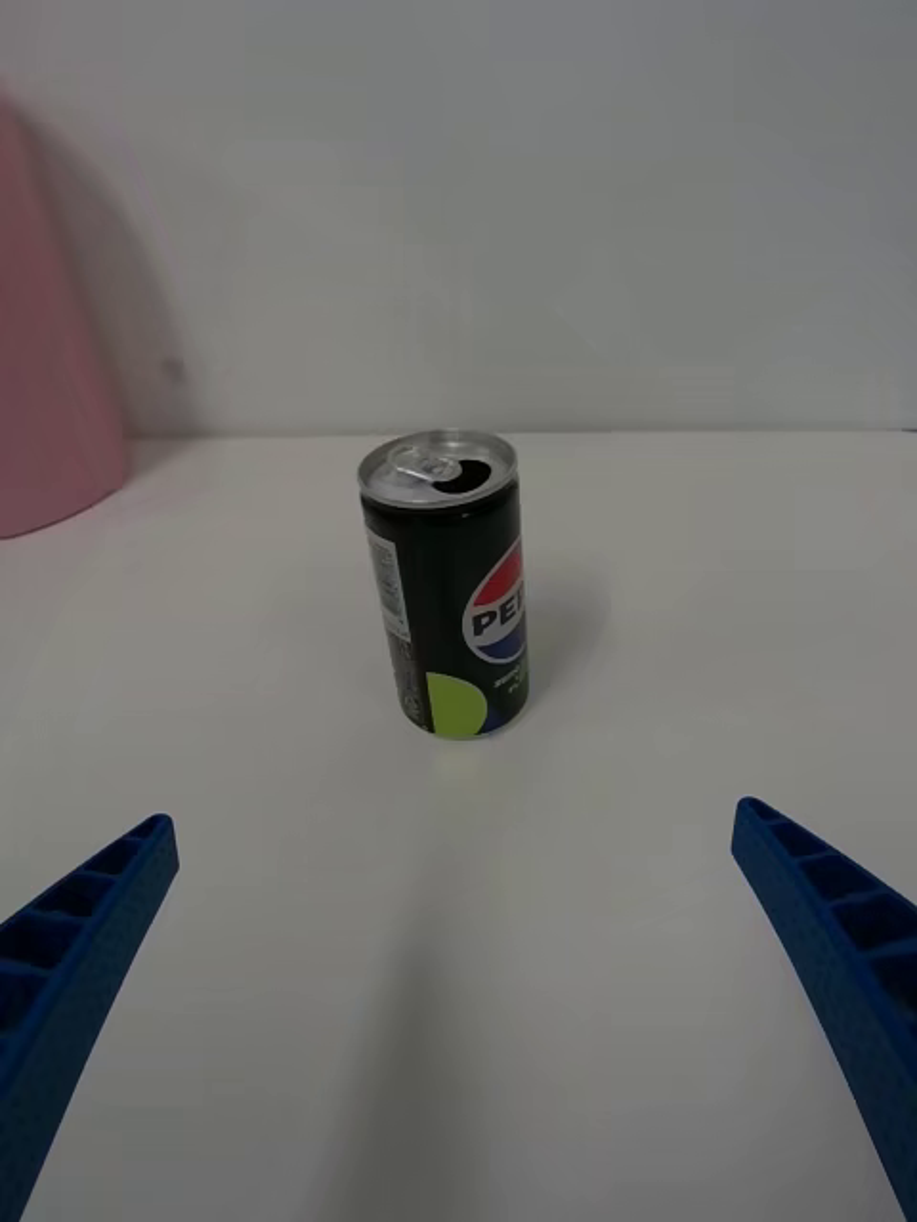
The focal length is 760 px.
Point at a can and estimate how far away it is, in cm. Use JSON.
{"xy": [447, 583], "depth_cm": 24.1}
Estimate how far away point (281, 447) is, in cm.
51.9
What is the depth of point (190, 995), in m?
0.215
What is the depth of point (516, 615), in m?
0.265
